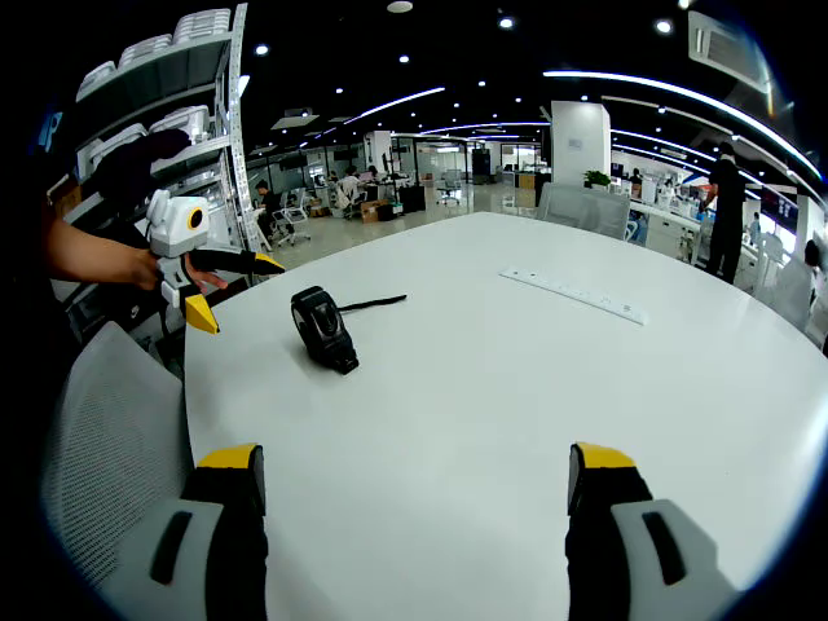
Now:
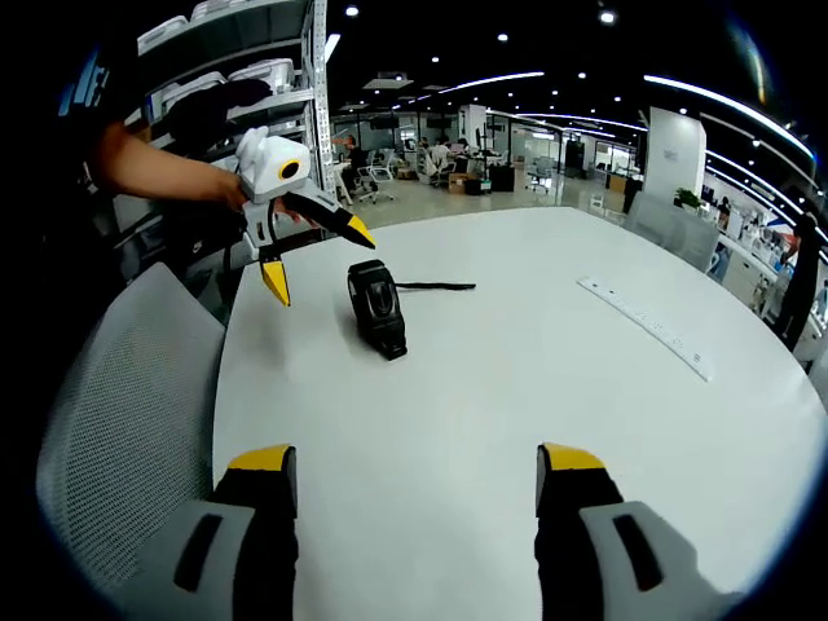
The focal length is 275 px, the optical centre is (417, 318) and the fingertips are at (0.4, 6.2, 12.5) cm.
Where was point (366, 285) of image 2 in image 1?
[311, 309]
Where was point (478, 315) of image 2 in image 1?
[417, 321]
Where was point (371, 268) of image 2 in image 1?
[312, 294]
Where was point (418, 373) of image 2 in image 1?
[374, 379]
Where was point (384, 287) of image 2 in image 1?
[328, 308]
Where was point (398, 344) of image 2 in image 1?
[349, 357]
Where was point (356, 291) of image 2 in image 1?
[302, 318]
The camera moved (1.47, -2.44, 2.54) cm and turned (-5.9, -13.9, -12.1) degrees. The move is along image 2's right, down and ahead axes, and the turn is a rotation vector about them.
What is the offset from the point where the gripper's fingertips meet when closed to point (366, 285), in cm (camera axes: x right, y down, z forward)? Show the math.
Same point in image 1: (311, 309)
Lens distortion: too large to triangulate
Estimated depth ≈ 28.4 cm
Right of the camera ≈ -5.4 cm
Down from the camera ≈ -3.5 cm
Offset = (right, down, depth) - fingertips = (-5.4, -3.5, 28.4) - (0.4, 6.2, 12.5) = (-5.8, -9.7, 15.9) cm
Would closing now pinch that exact spot? no
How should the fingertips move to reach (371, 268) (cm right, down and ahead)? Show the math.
Same point in image 1: (312, 294)
Lens distortion: too large to triangulate
Estimated depth ≈ 29.5 cm
Right of the camera ≈ -5.0 cm
Down from the camera ≈ -5.5 cm
Offset = (right, down, depth) - fingertips = (-5.0, -5.5, 29.5) - (0.4, 6.2, 12.5) = (-5.4, -11.7, 17.0) cm
Would closing now pinch that exact spot? no
